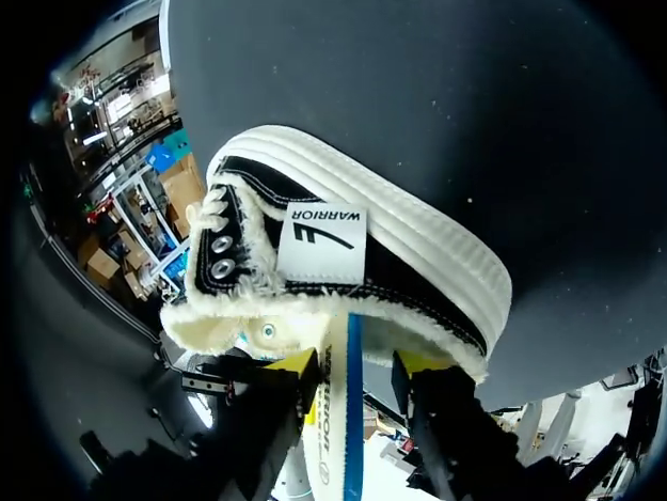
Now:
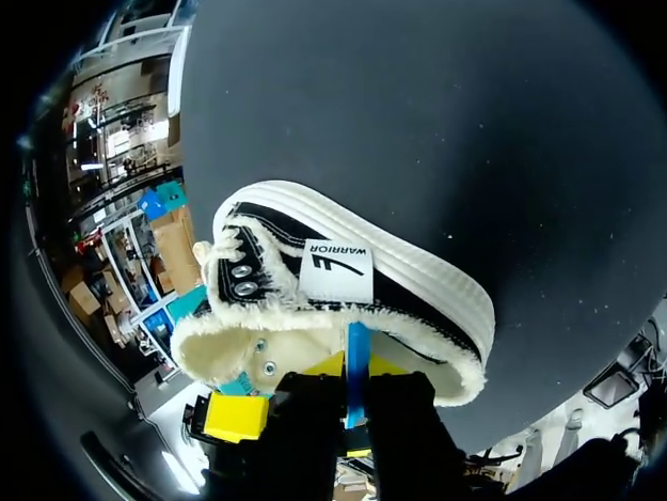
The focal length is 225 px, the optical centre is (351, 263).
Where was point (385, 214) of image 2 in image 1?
[391, 164]
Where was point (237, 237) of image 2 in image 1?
[223, 199]
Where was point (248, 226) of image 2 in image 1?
[233, 185]
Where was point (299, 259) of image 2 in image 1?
[281, 226]
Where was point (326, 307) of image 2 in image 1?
[304, 293]
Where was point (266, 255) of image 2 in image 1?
[247, 223]
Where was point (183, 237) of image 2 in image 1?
[193, 183]
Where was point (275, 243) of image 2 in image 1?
[259, 204]
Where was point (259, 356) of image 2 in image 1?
[257, 320]
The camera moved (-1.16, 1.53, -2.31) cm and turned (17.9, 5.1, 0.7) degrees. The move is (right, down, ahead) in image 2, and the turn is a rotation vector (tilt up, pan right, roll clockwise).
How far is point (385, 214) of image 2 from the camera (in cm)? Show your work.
Same point in image 1: (391, 164)
Lens distortion: too large to triangulate
Depth ~ 13.5 cm
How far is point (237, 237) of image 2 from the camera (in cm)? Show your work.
Same point in image 1: (223, 199)
Lens distortion: too large to triangulate
Depth ~ 14.2 cm
